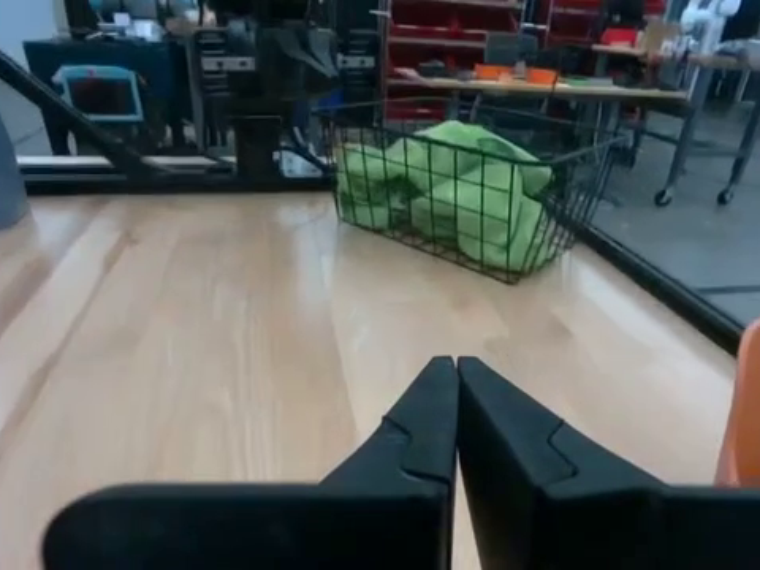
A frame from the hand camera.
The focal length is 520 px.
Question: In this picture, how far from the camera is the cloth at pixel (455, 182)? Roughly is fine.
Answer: 47 cm from the camera.

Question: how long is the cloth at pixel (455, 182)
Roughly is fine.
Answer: It's 22 cm long.

